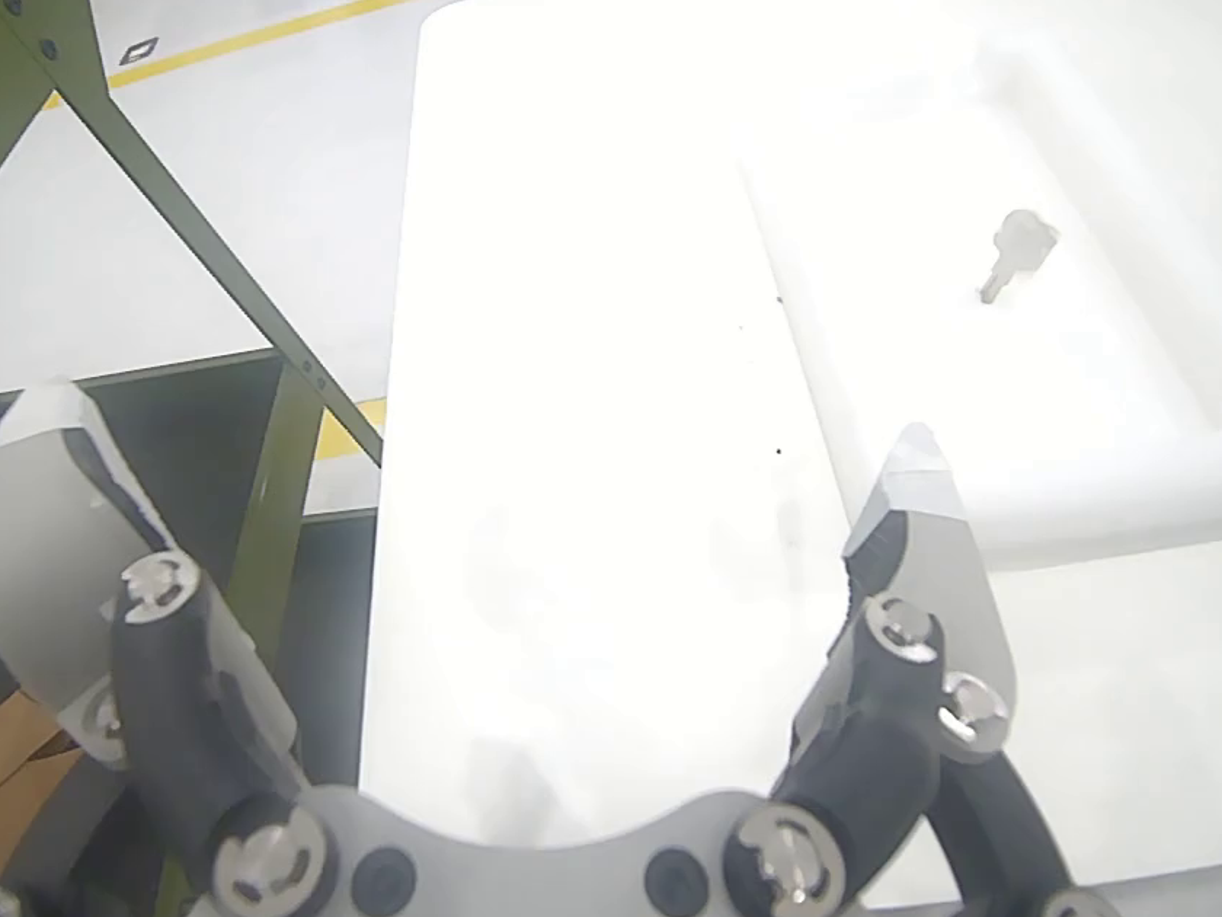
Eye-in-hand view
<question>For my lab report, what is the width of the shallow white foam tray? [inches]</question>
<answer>7 in</answer>
